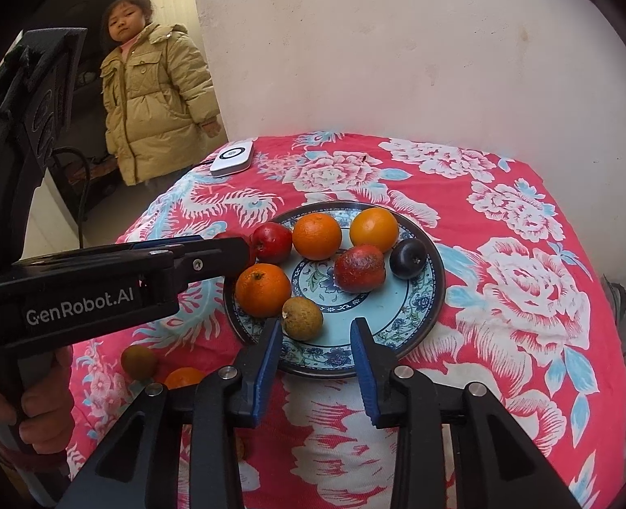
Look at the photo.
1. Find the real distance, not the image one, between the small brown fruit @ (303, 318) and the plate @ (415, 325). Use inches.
2.5
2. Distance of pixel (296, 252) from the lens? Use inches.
7.6
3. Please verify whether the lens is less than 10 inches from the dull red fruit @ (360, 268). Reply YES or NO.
YES
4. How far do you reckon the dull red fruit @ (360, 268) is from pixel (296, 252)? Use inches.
2.6
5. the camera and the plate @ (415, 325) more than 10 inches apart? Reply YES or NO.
NO
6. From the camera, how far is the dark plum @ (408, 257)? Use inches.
5.9
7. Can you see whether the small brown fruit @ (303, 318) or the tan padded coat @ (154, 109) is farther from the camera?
tan padded coat
